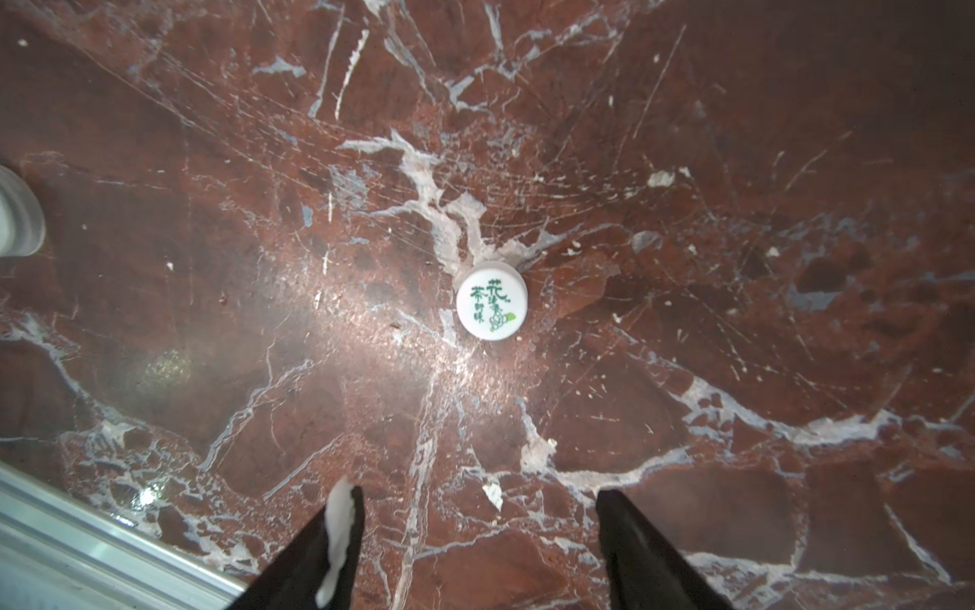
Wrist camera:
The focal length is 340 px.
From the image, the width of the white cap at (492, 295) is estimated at 29 mm.
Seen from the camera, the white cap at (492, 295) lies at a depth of 139 mm.
